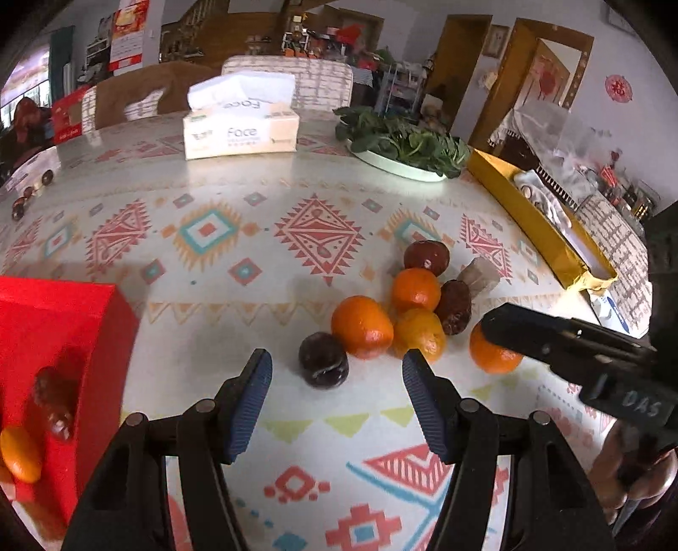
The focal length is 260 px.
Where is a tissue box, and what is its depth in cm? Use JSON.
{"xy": [242, 127], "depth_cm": 24.2}
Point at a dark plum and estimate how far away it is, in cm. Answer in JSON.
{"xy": [323, 359], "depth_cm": 11.3}
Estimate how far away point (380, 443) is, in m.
0.115
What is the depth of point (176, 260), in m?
0.160
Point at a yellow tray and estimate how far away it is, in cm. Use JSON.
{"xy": [538, 221], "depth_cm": 27.7}
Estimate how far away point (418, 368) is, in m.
0.098
